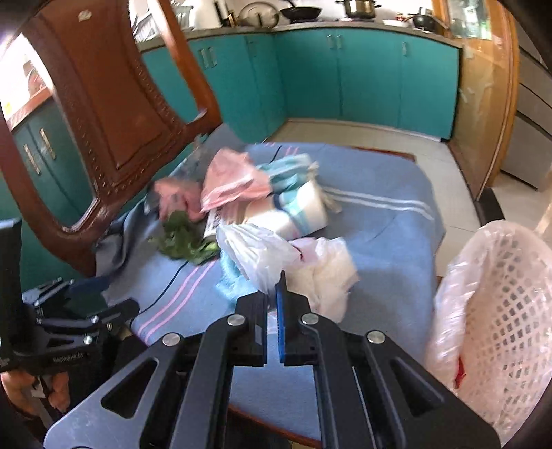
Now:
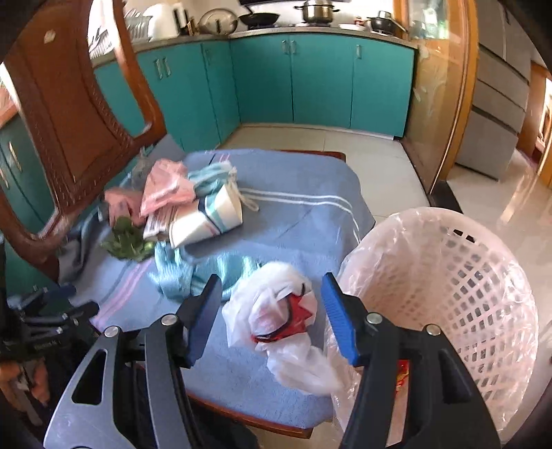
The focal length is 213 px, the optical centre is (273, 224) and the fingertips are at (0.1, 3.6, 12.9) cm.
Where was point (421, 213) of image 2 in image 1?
[502, 227]
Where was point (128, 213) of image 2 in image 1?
[183, 207]
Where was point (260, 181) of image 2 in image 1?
[338, 180]
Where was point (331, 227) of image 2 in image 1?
[419, 236]
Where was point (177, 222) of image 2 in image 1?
[250, 221]
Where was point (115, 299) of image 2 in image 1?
[167, 306]
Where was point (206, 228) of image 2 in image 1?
[289, 230]
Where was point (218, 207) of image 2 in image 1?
[305, 206]
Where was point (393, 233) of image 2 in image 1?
[483, 248]
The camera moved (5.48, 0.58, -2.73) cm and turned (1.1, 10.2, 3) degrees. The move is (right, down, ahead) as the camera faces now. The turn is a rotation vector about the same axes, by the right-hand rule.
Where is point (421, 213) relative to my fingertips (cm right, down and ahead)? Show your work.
In image 1: (502, 227)
Lens distortion: too large to triangulate
Depth by eye: about 19.1 cm
Right of the camera: about 16.2 cm
Down from the camera: about -1.2 cm
Offset = (right, down, depth) - fingertips = (16.2, -1.2, 19.1) - (0.1, 3.6, 12.9) = (16.1, -4.8, 6.2) cm
Is that point where the fingertips would close? no
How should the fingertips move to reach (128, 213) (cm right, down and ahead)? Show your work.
In image 1: (183, 207)
Lens distortion: too large to triangulate
Depth by eye: about 26.2 cm
Right of the camera: about -21.6 cm
Down from the camera: about -1.6 cm
Offset = (right, down, depth) - fingertips = (-21.6, -1.6, 26.2) - (0.1, 3.6, 12.9) = (-21.7, -5.2, 13.3) cm
Is that point where the fingertips would close? no
